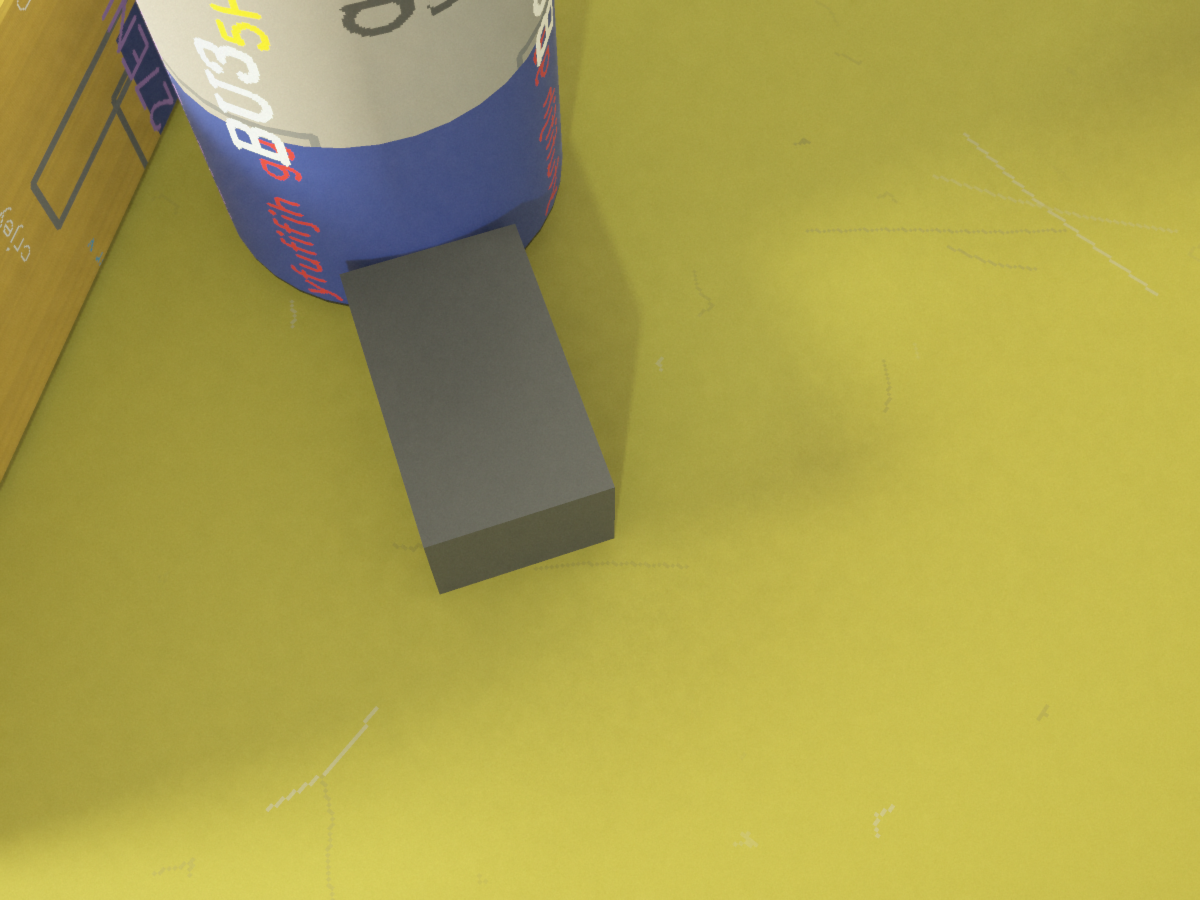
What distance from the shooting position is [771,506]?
243 millimetres

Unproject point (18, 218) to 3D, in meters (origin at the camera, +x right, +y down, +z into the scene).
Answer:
(-0.098, -0.039, 0.231)

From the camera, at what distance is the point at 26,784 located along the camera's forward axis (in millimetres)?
223

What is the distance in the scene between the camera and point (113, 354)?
0.257 meters

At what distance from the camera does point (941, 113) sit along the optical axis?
0.916ft

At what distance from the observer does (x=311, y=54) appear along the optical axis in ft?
0.633

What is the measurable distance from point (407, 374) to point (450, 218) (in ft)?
0.094

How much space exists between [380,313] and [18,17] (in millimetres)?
73

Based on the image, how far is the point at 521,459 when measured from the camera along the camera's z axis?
222 millimetres

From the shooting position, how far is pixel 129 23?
0.831ft

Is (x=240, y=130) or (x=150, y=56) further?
(x=150, y=56)

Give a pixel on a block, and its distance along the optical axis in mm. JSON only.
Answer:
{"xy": [480, 408], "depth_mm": 226}

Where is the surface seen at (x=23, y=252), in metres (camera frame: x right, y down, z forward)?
(-0.098, -0.034, 0.234)

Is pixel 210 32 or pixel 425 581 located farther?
pixel 425 581

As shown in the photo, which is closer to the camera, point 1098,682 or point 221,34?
point 221,34

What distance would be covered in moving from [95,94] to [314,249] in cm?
5.0

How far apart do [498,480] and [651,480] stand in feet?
0.115

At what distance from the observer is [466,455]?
0.223 meters
